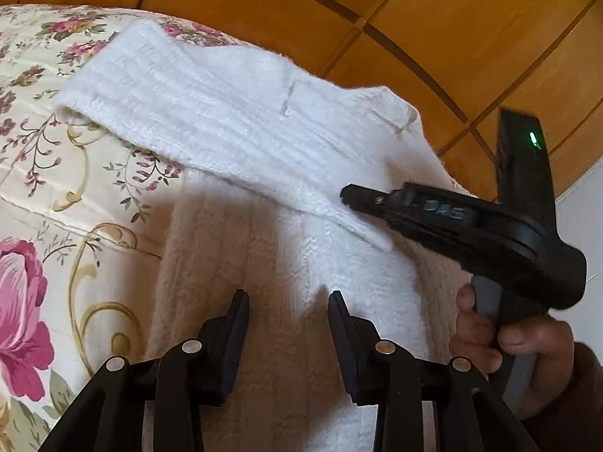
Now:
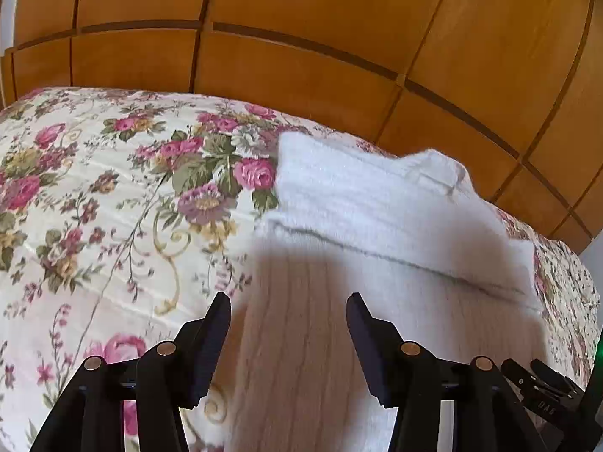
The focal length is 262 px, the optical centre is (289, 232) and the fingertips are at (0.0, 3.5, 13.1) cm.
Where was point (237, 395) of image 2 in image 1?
[157, 326]
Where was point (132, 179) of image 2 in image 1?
[58, 72]
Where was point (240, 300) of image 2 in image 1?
[165, 194]
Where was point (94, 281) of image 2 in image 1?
out of view
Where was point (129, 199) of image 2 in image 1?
[50, 90]
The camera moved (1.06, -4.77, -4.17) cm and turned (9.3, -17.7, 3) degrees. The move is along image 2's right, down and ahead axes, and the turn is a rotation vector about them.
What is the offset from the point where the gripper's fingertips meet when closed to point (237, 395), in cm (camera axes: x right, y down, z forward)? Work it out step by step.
Match in image 1: (157, 326)
Lens distortion: too large to triangulate
Depth by eye ≈ 14.4 cm
Right of the camera ≈ -3.4 cm
Down from the camera ≈ 10.6 cm
From the fingertips = (right, down, depth) − fingertips = (-3.4, 10.6, 14.4) − (0.0, 3.5, 13.1) = (-3.4, 7.1, 1.3) cm
Would closing now pinch that exact spot? no
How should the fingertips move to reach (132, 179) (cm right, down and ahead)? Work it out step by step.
Match in image 1: (58, 72)
Lens distortion: too large to triangulate
Depth by eye ≈ 24.8 cm
Right of the camera ≈ -17.3 cm
Down from the camera ≈ -5.9 cm
From the fingertips = (right, down, depth) − fingertips = (-17.3, -5.9, 24.8) − (0.0, 3.5, 13.1) = (-17.3, -9.4, 11.7) cm
Would closing now pinch that exact spot? no
